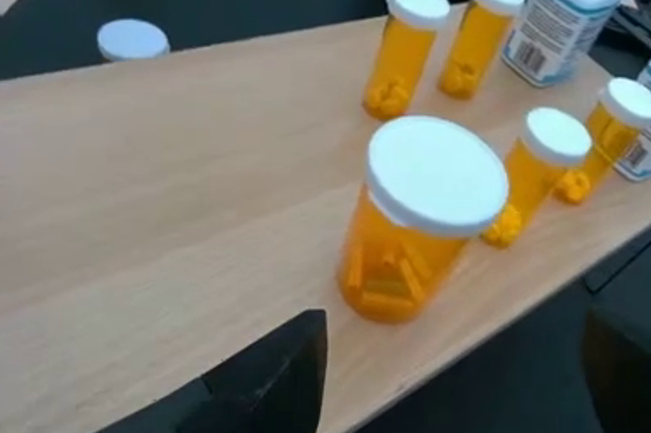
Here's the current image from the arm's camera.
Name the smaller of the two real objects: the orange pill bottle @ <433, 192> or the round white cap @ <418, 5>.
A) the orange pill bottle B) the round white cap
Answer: B)
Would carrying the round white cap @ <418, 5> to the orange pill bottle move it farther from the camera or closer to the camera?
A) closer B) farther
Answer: A)
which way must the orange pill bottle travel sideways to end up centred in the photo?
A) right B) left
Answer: B)
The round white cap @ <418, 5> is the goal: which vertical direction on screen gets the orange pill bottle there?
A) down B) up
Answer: B)
